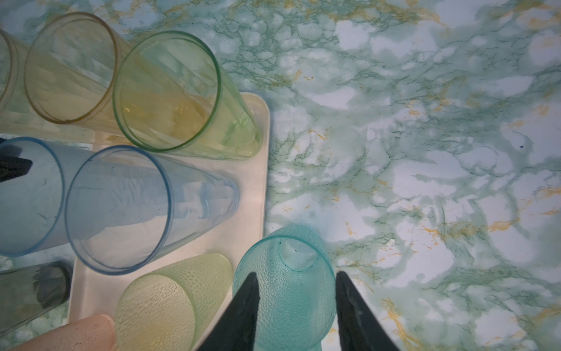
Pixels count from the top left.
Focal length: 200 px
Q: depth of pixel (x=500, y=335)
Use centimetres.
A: 22.6 centimetres
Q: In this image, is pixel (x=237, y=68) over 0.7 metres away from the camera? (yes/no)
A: no
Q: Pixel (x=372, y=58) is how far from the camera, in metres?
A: 0.271 metres
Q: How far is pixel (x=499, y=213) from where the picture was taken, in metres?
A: 0.238 metres
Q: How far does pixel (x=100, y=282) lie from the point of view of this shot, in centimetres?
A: 28.3 centimetres
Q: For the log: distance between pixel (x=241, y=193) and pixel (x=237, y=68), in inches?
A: 6.7 inches
